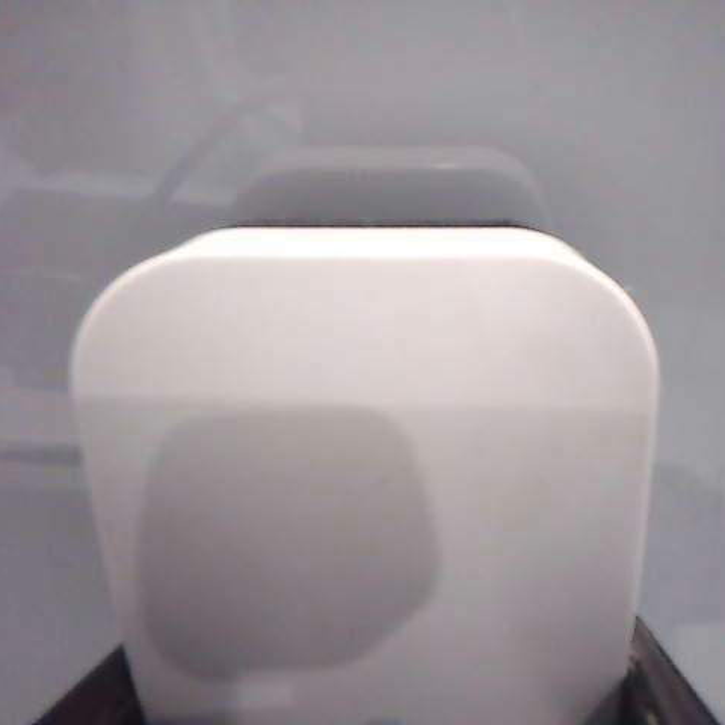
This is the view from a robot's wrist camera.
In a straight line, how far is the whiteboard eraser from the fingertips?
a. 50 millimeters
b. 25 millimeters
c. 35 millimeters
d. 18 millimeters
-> c. 35 millimeters
